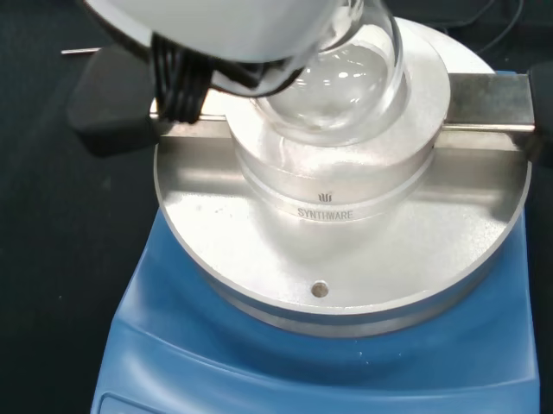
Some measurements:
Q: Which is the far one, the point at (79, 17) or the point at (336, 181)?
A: point at (79, 17)
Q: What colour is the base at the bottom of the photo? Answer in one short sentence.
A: The base is blue.
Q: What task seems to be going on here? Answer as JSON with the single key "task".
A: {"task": "handling or setting up glassware in a lab"}
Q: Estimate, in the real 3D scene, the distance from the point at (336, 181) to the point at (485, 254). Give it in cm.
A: 5.7
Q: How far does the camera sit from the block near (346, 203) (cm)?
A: 18.4
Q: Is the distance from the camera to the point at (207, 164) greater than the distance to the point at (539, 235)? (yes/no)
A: no
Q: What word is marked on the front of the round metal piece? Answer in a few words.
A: SYNTHWARE
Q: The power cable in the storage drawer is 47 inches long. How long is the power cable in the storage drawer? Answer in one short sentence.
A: The power cable is 47 inches long.
